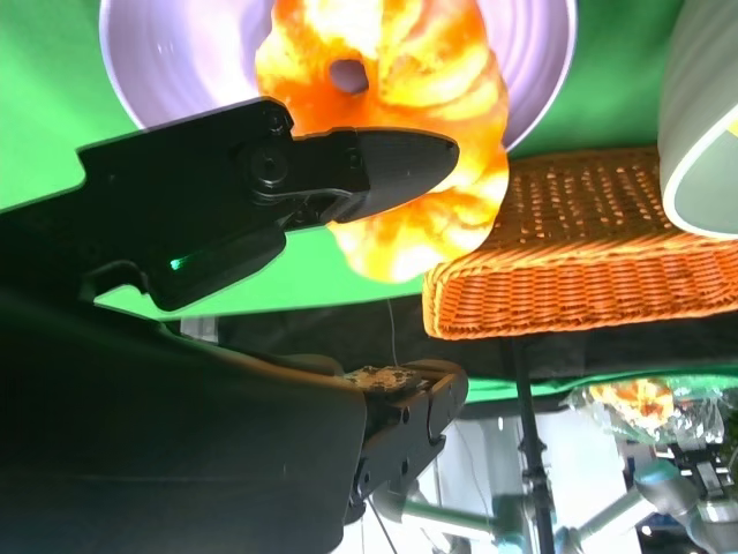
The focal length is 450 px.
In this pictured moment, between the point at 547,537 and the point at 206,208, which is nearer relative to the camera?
the point at 206,208

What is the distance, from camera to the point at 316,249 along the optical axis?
15.89 inches

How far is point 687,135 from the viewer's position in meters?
0.138

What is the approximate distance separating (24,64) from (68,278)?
19.6 cm

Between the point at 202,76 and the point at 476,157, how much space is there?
5.14 inches

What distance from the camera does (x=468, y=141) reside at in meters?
0.189

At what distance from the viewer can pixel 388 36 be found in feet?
0.516

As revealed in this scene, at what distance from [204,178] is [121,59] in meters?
0.137

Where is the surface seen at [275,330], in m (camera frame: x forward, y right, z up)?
(0.913, -0.205, -0.111)

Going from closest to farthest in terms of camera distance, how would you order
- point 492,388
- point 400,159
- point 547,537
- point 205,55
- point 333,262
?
1. point 400,159
2. point 205,55
3. point 333,262
4. point 547,537
5. point 492,388

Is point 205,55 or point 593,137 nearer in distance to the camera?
point 205,55

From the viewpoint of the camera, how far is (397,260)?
253 mm

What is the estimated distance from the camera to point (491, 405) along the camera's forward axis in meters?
1.254

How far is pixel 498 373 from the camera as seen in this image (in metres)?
0.841

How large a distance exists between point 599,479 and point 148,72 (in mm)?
2119

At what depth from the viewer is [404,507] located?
4.559 feet

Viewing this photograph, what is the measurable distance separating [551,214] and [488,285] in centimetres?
15.4

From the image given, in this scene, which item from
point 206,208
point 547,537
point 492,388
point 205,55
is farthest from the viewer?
point 492,388

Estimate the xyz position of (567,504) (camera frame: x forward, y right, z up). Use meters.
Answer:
(1.797, 0.779, -0.928)

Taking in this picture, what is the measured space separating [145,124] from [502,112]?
15.9cm

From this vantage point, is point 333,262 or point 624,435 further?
point 624,435

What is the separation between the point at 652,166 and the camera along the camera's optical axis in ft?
0.935

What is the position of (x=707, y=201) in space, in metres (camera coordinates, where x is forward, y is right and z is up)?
(0.208, 0.156, 0.035)
